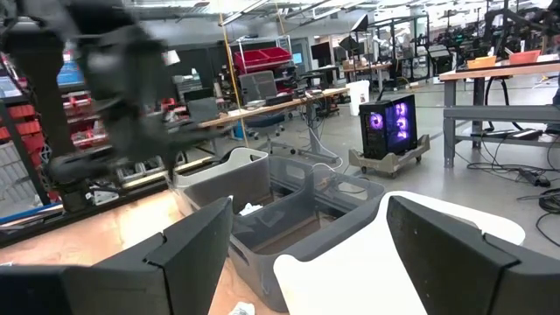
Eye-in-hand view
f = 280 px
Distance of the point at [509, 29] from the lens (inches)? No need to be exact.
The camera is 72 inches from the point at [509, 29].
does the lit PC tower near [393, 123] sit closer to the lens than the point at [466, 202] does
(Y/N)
N.
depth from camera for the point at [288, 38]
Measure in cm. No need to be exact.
About 422 centimeters.
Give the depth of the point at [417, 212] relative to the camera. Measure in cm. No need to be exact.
About 9 centimeters.
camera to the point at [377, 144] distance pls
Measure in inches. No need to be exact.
Approximately 91 inches.
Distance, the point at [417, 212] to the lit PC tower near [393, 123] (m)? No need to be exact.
It's about 2.38 meters.
